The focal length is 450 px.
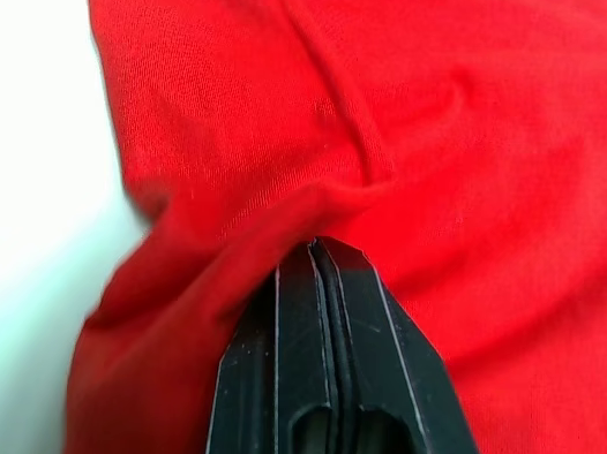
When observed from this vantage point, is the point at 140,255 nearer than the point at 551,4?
Yes

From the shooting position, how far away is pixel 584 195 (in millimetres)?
113

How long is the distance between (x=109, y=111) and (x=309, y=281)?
7.3 centimetres

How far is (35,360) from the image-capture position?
0.287 feet

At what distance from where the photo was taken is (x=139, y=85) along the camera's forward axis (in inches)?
4.22

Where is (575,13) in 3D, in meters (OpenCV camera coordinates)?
(0.089, -0.070, 0.147)

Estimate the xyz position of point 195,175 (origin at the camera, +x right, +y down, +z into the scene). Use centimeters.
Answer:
(-2.4, -1.1, 9.8)

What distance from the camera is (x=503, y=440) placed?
0.285 feet

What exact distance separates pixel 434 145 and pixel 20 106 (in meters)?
0.10

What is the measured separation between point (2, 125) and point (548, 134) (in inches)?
5.48

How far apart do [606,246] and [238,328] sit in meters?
0.09

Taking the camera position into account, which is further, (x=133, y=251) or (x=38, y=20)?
(x=38, y=20)

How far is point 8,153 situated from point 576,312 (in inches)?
5.36

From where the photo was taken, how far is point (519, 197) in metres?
0.11

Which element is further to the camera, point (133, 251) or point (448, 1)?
point (448, 1)

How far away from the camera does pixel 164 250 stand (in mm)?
85

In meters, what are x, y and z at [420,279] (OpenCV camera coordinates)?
(0.025, 0.011, 0.098)

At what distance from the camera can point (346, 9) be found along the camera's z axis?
0.13 meters

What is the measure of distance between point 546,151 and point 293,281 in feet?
0.27

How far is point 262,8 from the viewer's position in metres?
0.12

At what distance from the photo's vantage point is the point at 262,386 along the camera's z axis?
0.193ft
